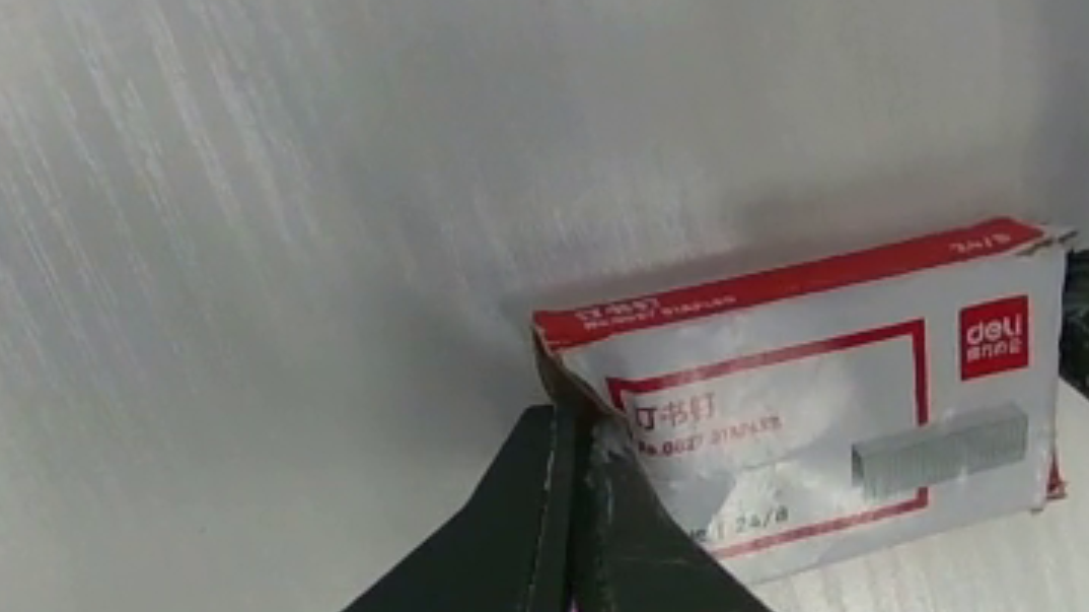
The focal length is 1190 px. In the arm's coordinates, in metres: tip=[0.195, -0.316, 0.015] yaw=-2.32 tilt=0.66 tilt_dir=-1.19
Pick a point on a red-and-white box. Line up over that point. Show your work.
Red-and-white box: at (841, 406)
Going straight down, the gripper lands at: (567, 443)
Offset right in the picture ≈ 0.031 m
Offset up in the picture ≈ 0.007 m
Picture right, in the arm's axes = (cos(yaw), sin(yaw)) = (cos(-2.32), sin(-2.32)) = (-0.681, -0.732)
Picture up, in the arm's axes = (-sin(yaw), cos(yaw)) = (0.732, -0.681)
Move = offset right × picture right + offset up × picture up = 0.031 × (-0.681, -0.732) + 0.007 × (0.732, -0.681) = (-0.016, -0.027) m
New position = tip + move = (0.195, -0.316) + (-0.016, -0.027) = (0.179, -0.343) m
Distance to move = √((-0.016)² + (-0.027)²) = 0.031 m
Lined up before the move (within 0.02 m)? 0.031 ≥ 0.02, so no
